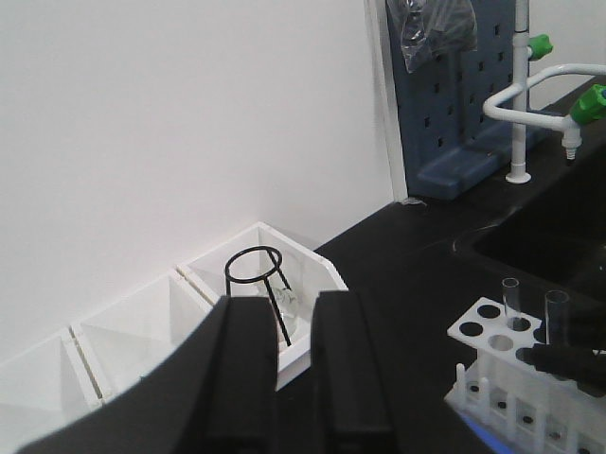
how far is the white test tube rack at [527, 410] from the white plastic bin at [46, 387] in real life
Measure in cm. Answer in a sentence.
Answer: Measured point to point, the white plastic bin at [46, 387] and the white test tube rack at [527, 410] are 58.6 centimetres apart.
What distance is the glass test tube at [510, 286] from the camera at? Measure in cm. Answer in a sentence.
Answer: The glass test tube at [510, 286] has a depth from the camera of 47.4 centimetres.
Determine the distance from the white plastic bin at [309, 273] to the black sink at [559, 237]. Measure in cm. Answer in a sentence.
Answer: distance from the white plastic bin at [309, 273] to the black sink at [559, 237] is roughly 58.7 centimetres
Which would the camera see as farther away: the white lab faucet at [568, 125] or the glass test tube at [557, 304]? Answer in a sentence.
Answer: Between the white lab faucet at [568, 125] and the glass test tube at [557, 304], the object deeper in the scene is the white lab faucet.
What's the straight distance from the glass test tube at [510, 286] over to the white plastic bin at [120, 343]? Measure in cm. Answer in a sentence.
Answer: A string stretched from the glass test tube at [510, 286] to the white plastic bin at [120, 343] would measure 51.9 centimetres.
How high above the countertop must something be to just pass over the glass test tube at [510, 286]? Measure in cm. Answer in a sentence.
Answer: The top of the glass test tube at [510, 286] is 15.0 centimetres above the countertop.
